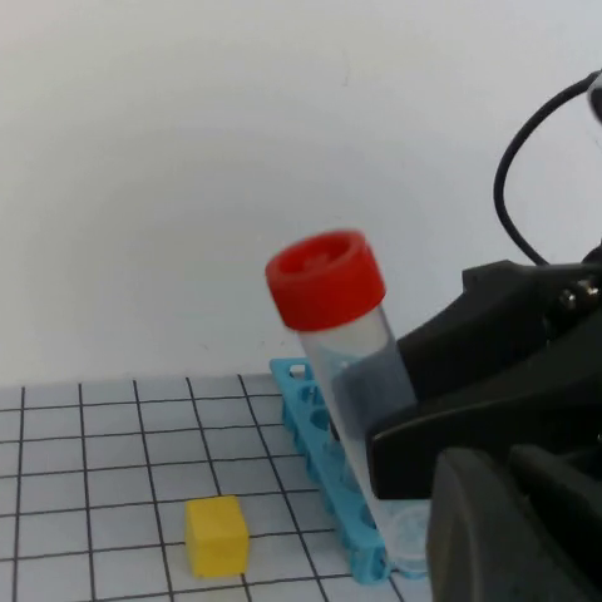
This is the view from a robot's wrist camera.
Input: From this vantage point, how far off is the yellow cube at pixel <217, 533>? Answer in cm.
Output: The yellow cube at pixel <217, 533> sits about 51.1 cm away.
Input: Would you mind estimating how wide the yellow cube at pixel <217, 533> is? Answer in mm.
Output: It's about 44 mm across.
